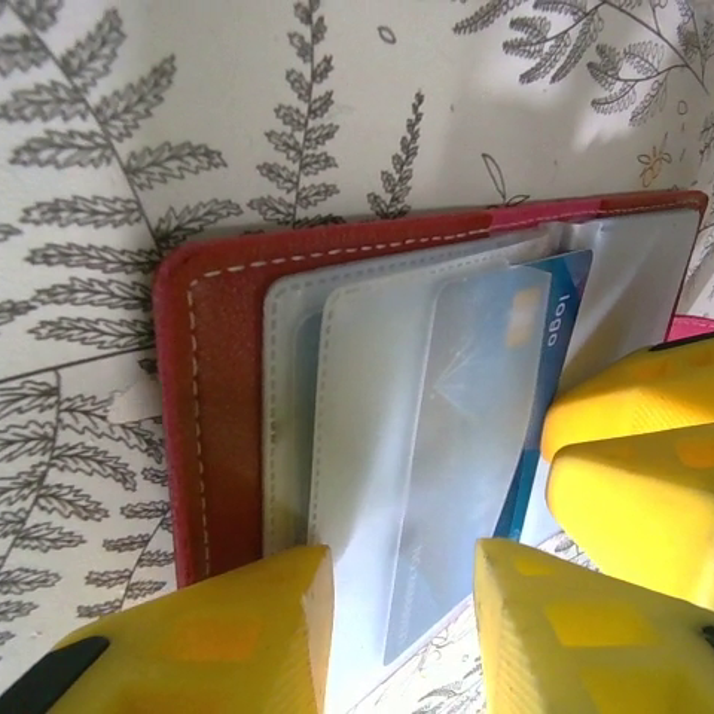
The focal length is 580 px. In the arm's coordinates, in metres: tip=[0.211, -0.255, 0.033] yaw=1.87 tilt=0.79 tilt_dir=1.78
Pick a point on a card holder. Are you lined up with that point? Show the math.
Card holder: pixel (217, 374)
Where the gripper would land if lowered straight down: (350, 527)
Offset right in the picture ≈ -0.018 m
Offset up in the picture ≈ 0.040 m
Picture right, in the arm's axes = (cos(yaw), sin(yaw)) = (cos(1.87), sin(1.87)) = (-0.295, 0.956)
Picture up, in the arm's axes = (-sin(yaw), cos(yaw)) = (-0.956, -0.295)
Move = offset right * picture right + offset up * picture up = -0.018 * (-0.295, 0.956) + 0.040 * (-0.956, -0.295) = (-0.033, -0.029) m
Target = tip + move = (0.211, -0.255) + (-0.033, -0.029) = (0.178, -0.284) m
Distance to move = sqrt((-0.033)^2 + (-0.029)^2) = 0.044 m
Lined up (within 0.02 m)? 0.044 >= 0.02, so no
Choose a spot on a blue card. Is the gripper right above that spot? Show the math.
Blue card: pixel (555, 319)
Where the gripper would land if lowered straight down: (350, 527)
Offset right in the picture ≈ 0.059 m
Offset up in the picture ≈ 0.021 m
Picture right, in the arm's axes = (cos(yaw), sin(yaw)) = (cos(1.87), sin(1.87)) = (-0.295, 0.956)
Picture up, in the arm's axes = (-sin(yaw), cos(yaw)) = (-0.956, -0.295)
Move = offset right * picture right + offset up * picture up = 0.059 * (-0.295, 0.956) + 0.021 * (-0.956, -0.295) = (-0.037, 0.050) m
Target = tip + move = (0.211, -0.255) + (-0.037, 0.050) = (0.174, -0.205) m
Distance to move = sqrt((-0.037)^2 + 0.050^2) = 0.062 m
Lined up (within 0.02 m)? 0.062 >= 0.02, so no
